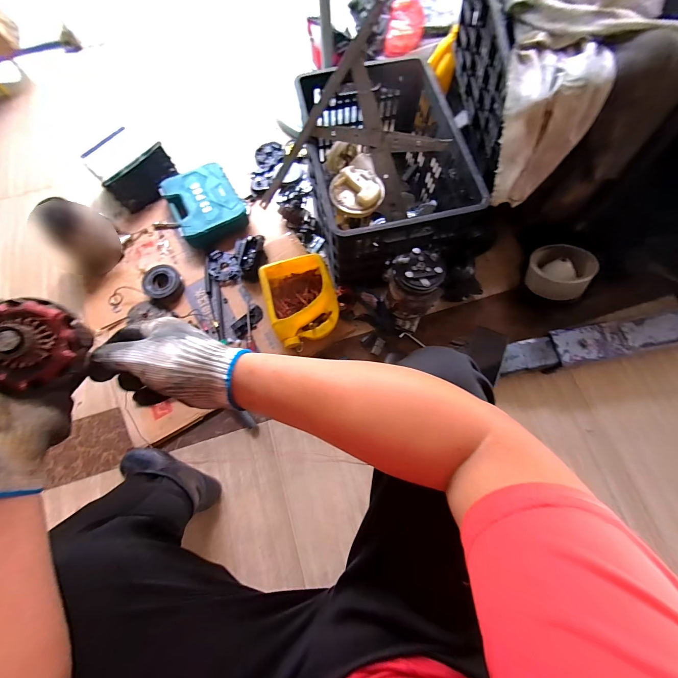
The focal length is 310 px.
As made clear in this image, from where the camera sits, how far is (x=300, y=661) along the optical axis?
0.36 metres

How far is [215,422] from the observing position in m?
0.80

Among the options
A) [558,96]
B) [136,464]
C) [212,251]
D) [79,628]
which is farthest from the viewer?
[212,251]

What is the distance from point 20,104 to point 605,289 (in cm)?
231.6

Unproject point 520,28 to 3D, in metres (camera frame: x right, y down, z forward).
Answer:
(0.364, -0.623, 0.622)

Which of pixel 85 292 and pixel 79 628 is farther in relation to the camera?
pixel 85 292

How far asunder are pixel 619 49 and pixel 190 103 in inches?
63.74

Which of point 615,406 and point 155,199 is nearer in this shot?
point 615,406

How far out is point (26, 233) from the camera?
3.354ft

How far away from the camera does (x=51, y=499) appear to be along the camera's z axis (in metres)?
0.73

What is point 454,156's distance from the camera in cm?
74.7

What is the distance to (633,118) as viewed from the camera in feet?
1.80

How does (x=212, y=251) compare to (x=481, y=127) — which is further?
(x=212, y=251)

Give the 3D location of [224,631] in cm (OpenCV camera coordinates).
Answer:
(-12.6, 32.4, 34.3)

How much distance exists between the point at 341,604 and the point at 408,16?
162.8 cm

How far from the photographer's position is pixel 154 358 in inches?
10.22

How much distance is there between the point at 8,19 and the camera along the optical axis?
124.2cm

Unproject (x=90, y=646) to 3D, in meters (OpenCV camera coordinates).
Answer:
(-0.209, 0.259, 0.261)

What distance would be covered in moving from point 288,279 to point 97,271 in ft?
2.00

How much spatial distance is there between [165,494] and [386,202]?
796 millimetres

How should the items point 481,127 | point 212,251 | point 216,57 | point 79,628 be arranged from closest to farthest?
point 79,628
point 481,127
point 212,251
point 216,57

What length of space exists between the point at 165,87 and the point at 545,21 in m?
1.74

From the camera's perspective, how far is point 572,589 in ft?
0.48
